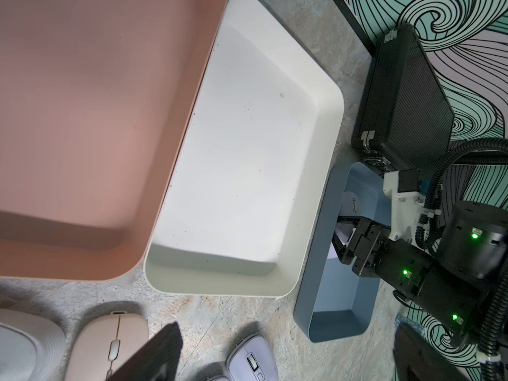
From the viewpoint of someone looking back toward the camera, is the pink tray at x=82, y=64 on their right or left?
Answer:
Right
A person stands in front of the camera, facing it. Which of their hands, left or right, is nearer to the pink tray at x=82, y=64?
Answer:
Right
